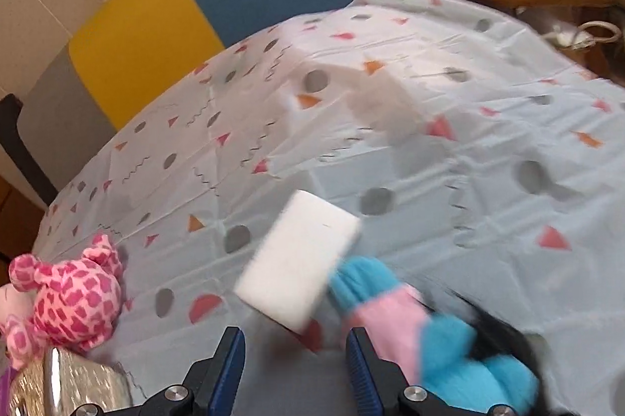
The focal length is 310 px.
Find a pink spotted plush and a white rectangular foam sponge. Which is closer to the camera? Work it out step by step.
Pink spotted plush: at (77, 301), depth ≈ 25.2 cm
White rectangular foam sponge: at (286, 279), depth ≈ 21.7 cm
Comparison: 21.7 < 25.2
Answer: white rectangular foam sponge
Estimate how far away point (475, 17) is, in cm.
32.5
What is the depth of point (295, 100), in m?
0.320
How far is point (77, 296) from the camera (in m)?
0.253
